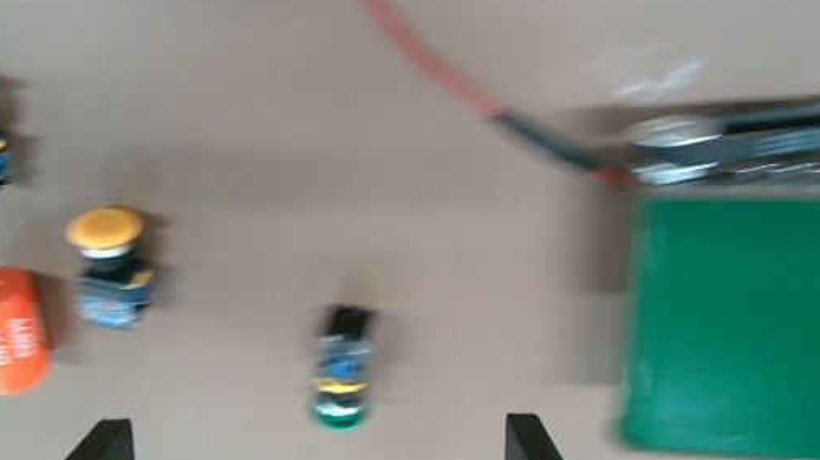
How long does the yellow button measure from end to end? Roughly is fine. Tell me briefly.
=> Maybe 4cm.
